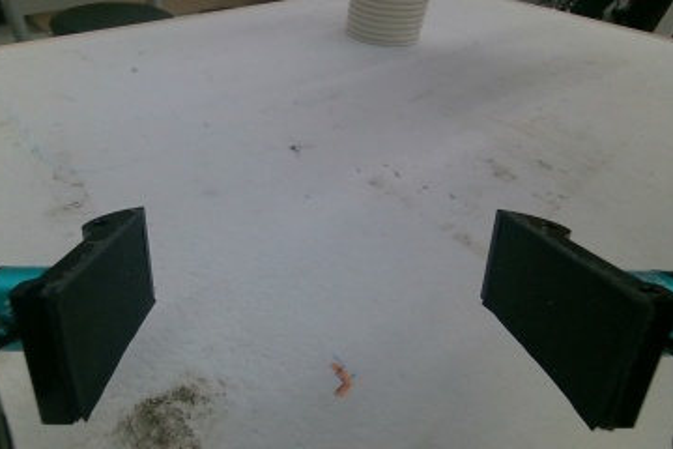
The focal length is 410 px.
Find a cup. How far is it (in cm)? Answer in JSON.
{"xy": [386, 21], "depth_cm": 36.2}
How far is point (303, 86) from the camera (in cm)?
30.0
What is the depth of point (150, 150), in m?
0.23
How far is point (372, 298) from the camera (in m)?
0.16
